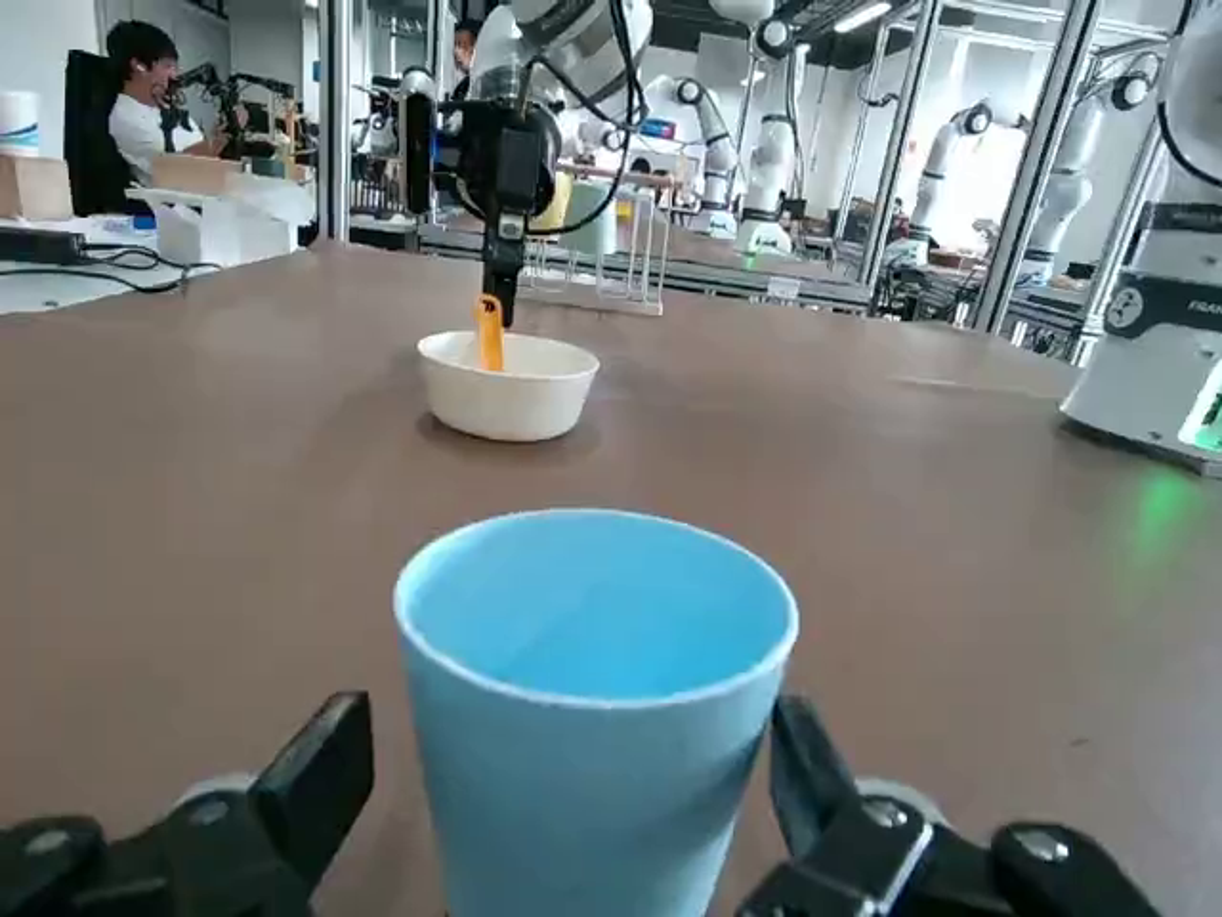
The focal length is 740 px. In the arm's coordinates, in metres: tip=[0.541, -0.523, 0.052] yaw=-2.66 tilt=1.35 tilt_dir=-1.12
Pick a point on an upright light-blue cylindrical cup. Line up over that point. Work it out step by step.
Upright light-blue cylindrical cup: pixel (594, 633)
Where the gripper would land: (552, 898)
Gap right in the picture ≈ 0.003 m
Gap up in the picture ≈ 0.027 m
Picture right, in the arm's axes = (cos(yaw), sin(yaw)) = (cos(-2.66), sin(-2.66)) = (-0.886, -0.463)
Picture up, in the arm's axes = (-sin(yaw), cos(yaw)) = (0.463, -0.886)
Move = gap right * picture right + gap up * picture up = 0.003 * (-0.886, -0.463) + 0.027 * (0.463, -0.886) = (0.010, -0.025) m
Target = tip + move = (0.541, -0.523) + (0.010, -0.025) = (0.551, -0.548) m
Length of the move = sqrt(0.010^2 + (-0.025)^2) = 0.027 m
Lined up to begin with (within 0.02 m)? 0.027 >= 0.02, so no
